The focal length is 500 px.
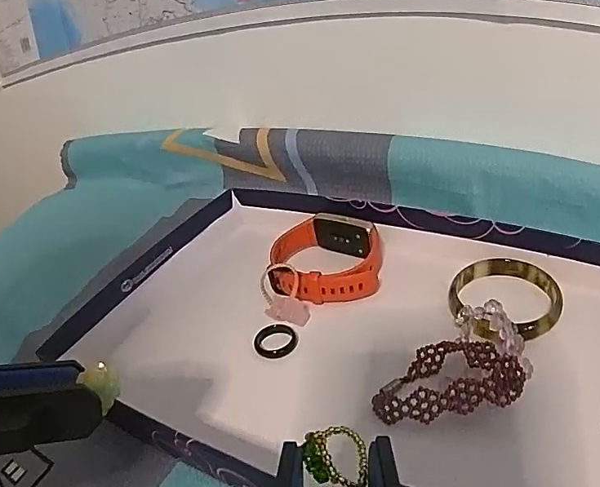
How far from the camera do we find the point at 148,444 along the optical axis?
0.700 feet

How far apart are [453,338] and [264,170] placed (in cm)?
25.2

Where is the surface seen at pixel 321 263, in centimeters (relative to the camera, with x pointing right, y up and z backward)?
(1.3, -1.2, -31.2)

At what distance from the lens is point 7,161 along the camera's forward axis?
0.759 m

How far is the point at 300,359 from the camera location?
0.800 feet

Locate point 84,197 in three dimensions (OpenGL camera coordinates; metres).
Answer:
(-0.240, 0.058, -0.523)

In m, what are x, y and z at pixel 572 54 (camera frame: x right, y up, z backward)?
(0.169, 0.129, -0.271)

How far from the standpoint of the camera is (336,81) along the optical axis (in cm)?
37.8

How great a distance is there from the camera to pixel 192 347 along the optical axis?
0.872 feet

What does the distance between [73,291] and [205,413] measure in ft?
0.602

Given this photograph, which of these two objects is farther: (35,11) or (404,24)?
(35,11)

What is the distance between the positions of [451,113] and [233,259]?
0.607 ft

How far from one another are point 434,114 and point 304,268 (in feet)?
0.493

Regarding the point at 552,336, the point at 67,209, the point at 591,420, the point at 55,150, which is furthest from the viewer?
the point at 55,150

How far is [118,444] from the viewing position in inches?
8.55

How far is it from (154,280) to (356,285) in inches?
5.06

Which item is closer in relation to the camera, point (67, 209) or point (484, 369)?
point (484, 369)

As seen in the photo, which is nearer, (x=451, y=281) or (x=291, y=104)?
(x=451, y=281)

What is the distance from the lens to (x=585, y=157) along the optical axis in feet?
0.975

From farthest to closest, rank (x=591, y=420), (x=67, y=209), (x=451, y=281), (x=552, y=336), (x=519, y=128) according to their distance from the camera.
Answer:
(x=67, y=209) → (x=519, y=128) → (x=451, y=281) → (x=552, y=336) → (x=591, y=420)

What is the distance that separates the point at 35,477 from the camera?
206mm

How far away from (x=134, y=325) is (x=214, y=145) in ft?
0.716

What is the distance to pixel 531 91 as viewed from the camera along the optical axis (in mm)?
299
